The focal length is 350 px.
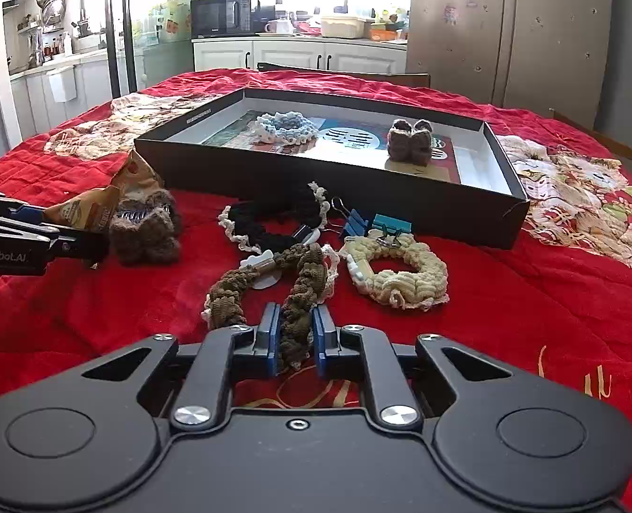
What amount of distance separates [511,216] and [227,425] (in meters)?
0.222

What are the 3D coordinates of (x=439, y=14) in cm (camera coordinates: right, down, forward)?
(52.2, -96.3, 111.6)

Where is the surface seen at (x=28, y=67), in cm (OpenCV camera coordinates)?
(-308.4, -196.8, 239.2)

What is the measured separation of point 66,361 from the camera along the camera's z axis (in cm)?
13.9

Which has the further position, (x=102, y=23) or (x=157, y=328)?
(x=102, y=23)

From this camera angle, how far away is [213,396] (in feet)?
0.203

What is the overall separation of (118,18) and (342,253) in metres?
2.065

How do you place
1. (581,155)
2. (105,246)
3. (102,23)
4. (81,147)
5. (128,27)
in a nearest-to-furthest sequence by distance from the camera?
(105,246) < (81,147) < (581,155) < (128,27) < (102,23)

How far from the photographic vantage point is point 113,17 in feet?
4.442

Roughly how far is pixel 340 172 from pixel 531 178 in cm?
24.1

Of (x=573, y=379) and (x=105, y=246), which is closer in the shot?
(x=573, y=379)

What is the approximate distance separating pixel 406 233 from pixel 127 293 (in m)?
0.176

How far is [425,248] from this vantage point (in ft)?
0.682

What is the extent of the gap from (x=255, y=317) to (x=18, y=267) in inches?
4.88

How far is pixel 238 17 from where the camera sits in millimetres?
1702

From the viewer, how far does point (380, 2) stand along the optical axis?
1.730 meters

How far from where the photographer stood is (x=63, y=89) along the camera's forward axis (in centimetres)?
207.1

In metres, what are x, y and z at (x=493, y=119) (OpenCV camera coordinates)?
(0.307, -0.227, 0.512)

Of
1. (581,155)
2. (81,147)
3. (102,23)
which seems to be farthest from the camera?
(102,23)

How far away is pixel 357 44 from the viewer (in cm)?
161.7

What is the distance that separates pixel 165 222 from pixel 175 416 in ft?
0.532

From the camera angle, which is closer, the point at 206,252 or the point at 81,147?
the point at 206,252

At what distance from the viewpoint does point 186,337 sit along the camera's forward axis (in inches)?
6.18
